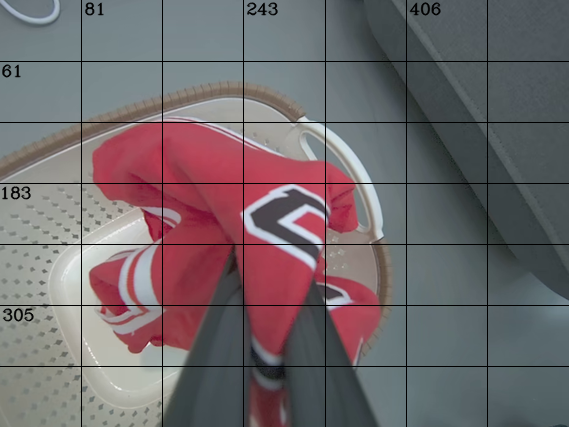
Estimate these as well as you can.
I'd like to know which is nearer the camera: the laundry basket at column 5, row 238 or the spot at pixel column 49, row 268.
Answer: The laundry basket at column 5, row 238
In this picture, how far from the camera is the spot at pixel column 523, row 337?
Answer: About 42.9 cm
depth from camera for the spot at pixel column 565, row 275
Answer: About 31.3 cm
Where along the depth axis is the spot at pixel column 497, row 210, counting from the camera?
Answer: About 35.9 cm
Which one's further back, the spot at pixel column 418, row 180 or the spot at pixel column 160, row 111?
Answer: The spot at pixel column 418, row 180
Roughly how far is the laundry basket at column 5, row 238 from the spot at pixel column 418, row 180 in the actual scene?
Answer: About 49.2 cm
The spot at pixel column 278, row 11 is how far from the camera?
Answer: About 48.2 cm
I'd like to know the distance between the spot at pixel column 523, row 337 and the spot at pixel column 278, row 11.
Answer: About 62.2 cm
